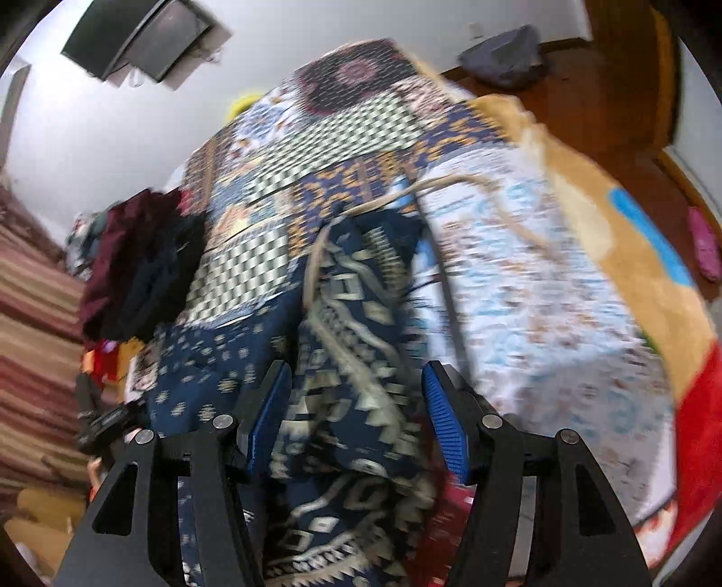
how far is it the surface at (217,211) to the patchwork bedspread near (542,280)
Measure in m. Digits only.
0.470
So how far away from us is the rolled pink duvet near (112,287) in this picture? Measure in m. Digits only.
Rolled pink duvet not visible
